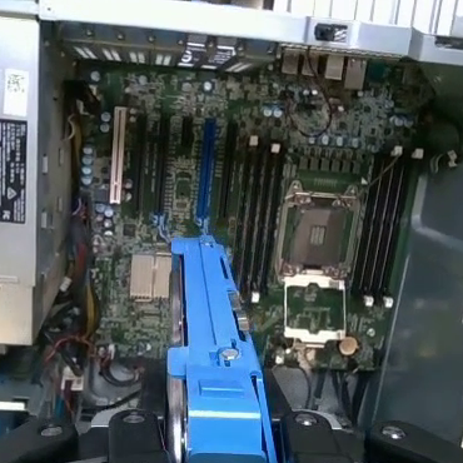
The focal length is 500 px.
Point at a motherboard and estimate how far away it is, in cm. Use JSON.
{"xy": [289, 159], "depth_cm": 46.2}
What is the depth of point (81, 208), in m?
0.430
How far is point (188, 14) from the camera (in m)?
0.286
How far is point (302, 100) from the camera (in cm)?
44.7
